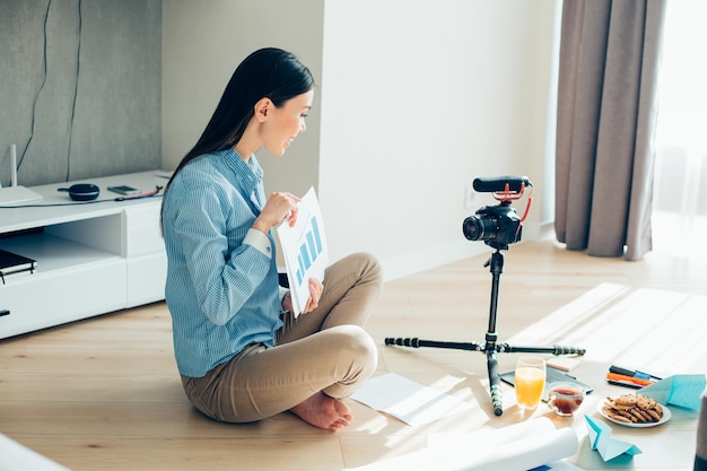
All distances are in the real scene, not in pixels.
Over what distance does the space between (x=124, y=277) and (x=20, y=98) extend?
680 millimetres

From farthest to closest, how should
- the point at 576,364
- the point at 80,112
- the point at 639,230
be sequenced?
1. the point at 639,230
2. the point at 80,112
3. the point at 576,364

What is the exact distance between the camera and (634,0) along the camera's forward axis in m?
3.79

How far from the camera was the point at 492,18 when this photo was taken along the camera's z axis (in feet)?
12.5

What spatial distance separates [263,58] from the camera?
2109 millimetres

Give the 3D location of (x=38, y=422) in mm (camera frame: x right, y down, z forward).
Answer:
(-738, 440, 2248)

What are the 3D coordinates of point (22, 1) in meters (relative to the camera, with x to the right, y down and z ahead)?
(-1.05, -0.74, 3.02)

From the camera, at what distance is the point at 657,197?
404 cm

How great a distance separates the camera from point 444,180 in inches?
148

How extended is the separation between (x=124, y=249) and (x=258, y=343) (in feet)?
3.05

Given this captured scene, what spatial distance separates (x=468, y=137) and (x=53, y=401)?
6.73 ft

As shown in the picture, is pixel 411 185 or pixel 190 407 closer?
pixel 190 407

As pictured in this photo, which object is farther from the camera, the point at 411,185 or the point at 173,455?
the point at 411,185

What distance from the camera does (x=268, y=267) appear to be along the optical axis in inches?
83.4

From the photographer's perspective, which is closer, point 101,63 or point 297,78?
point 297,78

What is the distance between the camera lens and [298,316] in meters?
2.42

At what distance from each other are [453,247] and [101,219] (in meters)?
1.48

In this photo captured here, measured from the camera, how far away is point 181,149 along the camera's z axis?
11.5 feet

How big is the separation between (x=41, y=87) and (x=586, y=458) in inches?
82.4

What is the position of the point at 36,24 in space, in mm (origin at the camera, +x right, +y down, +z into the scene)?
(-1019, -679, 3080)

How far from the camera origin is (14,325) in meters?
2.75

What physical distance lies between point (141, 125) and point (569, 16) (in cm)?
182

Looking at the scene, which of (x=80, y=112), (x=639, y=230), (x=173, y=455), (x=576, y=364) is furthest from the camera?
(x=639, y=230)
